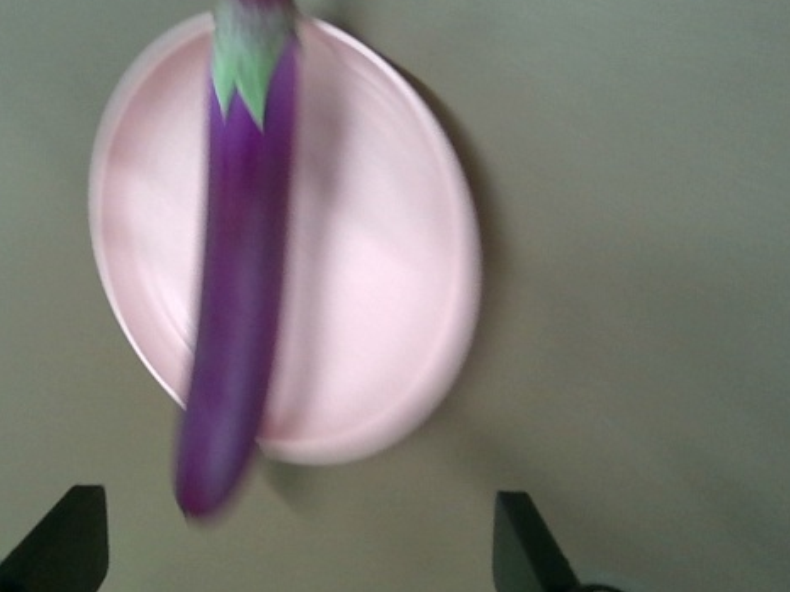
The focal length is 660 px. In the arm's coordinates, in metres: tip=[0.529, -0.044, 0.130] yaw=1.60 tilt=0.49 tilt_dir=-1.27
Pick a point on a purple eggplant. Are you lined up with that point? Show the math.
Purple eggplant: pixel (256, 48)
Going straight down, the gripper lands at: (450, 377)
Gap right in the picture ≈ -0.061 m
Gap up in the picture ≈ 0.128 m
Picture right, in the arm's axes = (cos(yaw), sin(yaw)) = (cos(1.60), sin(1.60)) = (-0.029, 1.000)
Picture up, in the arm's axes = (-sin(yaw), cos(yaw)) = (-1.000, -0.029)
Move = gap right · picture right + gap up · picture up = -0.061 · (-0.029, 1.000) + 0.128 · (-1.000, -0.029) = (-0.126, -0.065) m
Target = tip + move = (0.529, -0.044) + (-0.126, -0.065) = (0.403, -0.109) m
Distance to move = √((-0.126)² + (-0.065)²) = 0.142 m
Lined up (within 0.02 m)? 0.142 ≥ 0.02, so no
